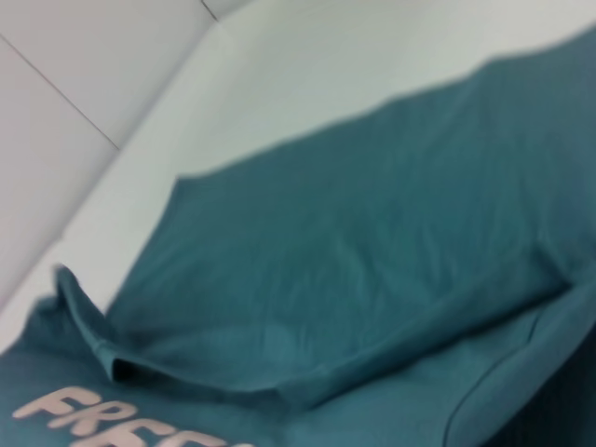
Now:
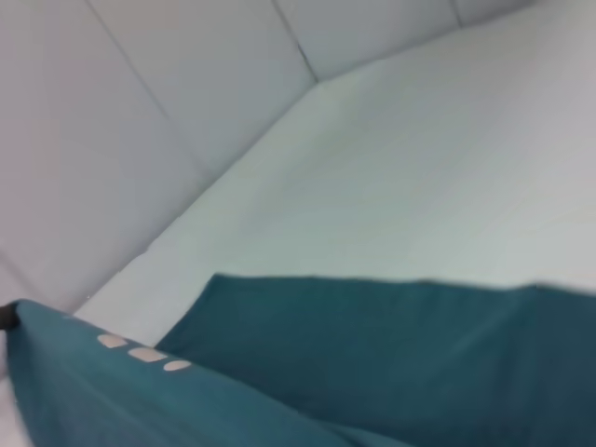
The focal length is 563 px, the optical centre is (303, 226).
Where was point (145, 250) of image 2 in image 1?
[59, 237]
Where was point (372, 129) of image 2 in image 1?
[284, 70]
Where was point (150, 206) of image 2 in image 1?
[54, 187]
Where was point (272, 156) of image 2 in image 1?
[182, 113]
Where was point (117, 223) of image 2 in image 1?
[20, 212]
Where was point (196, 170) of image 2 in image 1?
[100, 140]
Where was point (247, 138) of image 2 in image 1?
[152, 94]
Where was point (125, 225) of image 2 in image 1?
[29, 214]
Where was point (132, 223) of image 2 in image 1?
[38, 210]
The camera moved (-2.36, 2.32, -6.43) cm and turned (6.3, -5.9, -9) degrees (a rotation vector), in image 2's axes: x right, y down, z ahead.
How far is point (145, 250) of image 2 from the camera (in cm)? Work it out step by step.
Match in image 1: (59, 237)
Lens distortion: small
Corrected for the turn = (59, 237) rotated by (-6.3, 5.9, 9) degrees = (121, 265)
Parallax in x = 121 - 145 = -24 px
Pixels from centre = 121 - 303 = -182 px
Depth = (focal length * move right - pixels from centre * move ahead) / parallax = (563 * (-2.36) - (-182) * (-6.43)) / (-24) = (-1328.68 - 1170.26) / (-24) = -2498.94 / (-24) = 104.1 cm
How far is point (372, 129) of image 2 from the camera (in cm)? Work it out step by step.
Match in image 1: (284, 70)
Lens distortion: small
Corrected for the turn = (284, 70) rotated by (-6.3, 5.9, 9) degrees = (361, 138)
Parallax in x = 361 - 372 = -11 px
Pixels from centre = 361 - 303 = 58 px
Depth = (focal length * move right - pixels from centre * move ahead) / parallax = (563 * (-2.36) - 58 * (-6.43)) / (-11) = (-1328.68 - (-372.94)) / (-11) = -955.74 / (-11) = 86.9 cm
